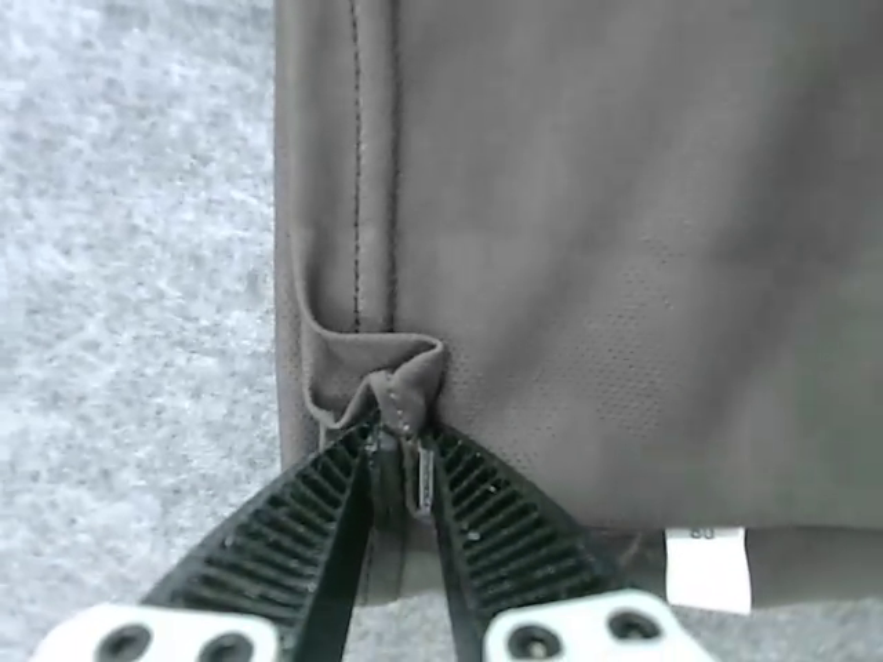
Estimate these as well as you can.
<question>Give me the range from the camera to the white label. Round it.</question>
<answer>roughly 0.13m</answer>
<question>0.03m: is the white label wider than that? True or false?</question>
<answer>false</answer>
